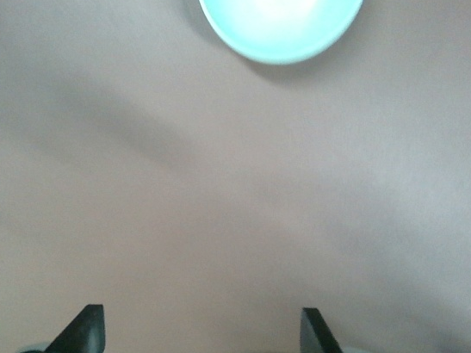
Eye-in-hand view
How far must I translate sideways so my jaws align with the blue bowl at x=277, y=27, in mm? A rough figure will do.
In the left-right direction, the blue bowl at x=277, y=27 is displaced from the claw by 59 millimeters right.

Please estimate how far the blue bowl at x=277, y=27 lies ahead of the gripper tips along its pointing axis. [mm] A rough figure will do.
Looking down the gripper's axis, the fingertips are behind the blue bowl at x=277, y=27 by 159 millimeters.

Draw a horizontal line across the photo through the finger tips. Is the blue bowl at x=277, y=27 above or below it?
The blue bowl at x=277, y=27 appears above the finger tips in the photo.

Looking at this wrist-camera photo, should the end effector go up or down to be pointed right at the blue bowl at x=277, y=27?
Per the wrist feed, pointing the jaws at the blue bowl at x=277, y=27 needs a move up.

